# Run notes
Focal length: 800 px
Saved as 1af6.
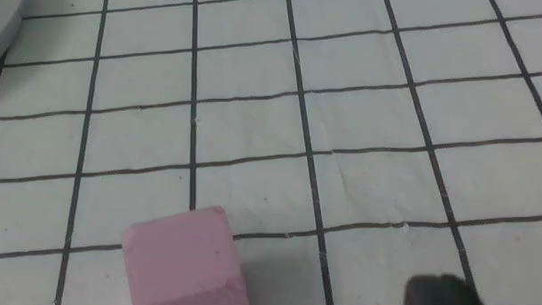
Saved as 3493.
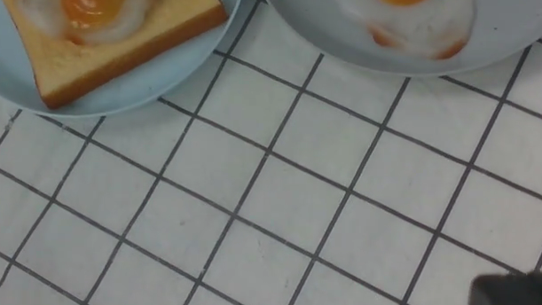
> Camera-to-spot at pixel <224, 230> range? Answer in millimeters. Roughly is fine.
427 millimetres.
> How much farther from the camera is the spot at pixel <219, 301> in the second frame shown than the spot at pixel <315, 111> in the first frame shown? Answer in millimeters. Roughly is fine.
68 millimetres.
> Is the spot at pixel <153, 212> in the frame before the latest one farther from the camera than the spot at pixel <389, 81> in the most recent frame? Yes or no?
No.
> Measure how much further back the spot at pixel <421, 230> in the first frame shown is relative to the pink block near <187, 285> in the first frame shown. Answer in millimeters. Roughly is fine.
59 millimetres.
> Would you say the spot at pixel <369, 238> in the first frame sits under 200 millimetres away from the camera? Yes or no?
No.
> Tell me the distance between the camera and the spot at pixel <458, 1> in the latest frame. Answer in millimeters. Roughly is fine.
447 millimetres.
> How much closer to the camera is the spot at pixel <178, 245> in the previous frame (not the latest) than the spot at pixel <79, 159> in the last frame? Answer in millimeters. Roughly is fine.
200 millimetres.
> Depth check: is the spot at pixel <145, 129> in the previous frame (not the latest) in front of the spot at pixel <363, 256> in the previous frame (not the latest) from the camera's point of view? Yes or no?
No.
